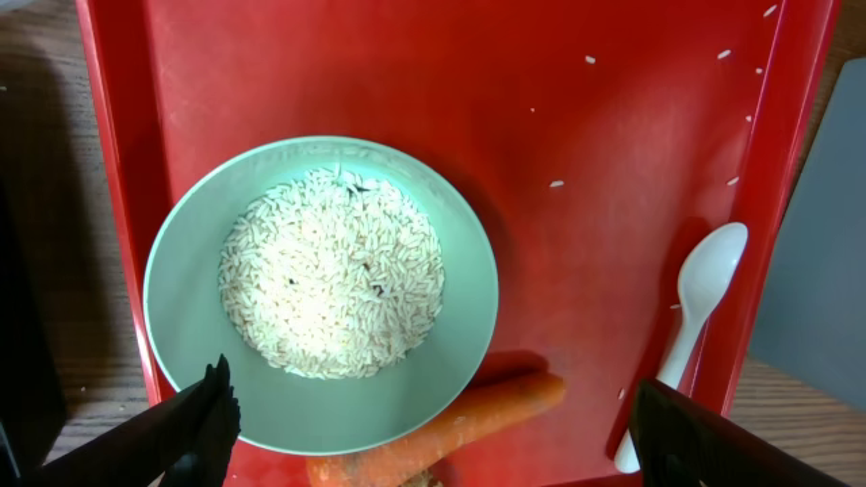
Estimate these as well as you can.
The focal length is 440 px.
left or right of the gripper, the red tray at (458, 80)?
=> Right
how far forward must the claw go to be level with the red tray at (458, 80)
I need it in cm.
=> About 12.5 cm
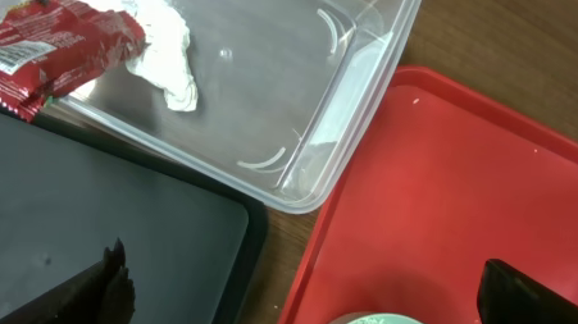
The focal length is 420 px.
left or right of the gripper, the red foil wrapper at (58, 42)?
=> Left
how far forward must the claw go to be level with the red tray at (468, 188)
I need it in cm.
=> About 23.3 cm
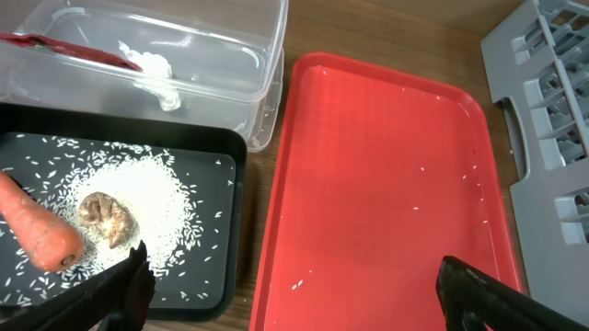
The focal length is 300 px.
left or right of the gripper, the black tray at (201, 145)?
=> Left
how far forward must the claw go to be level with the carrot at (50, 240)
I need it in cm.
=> About 11.8 cm
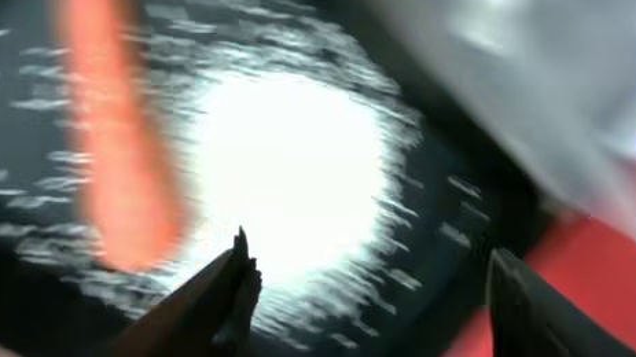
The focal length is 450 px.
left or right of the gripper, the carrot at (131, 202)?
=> Left
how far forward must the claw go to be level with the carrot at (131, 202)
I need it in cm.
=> About 6.1 cm
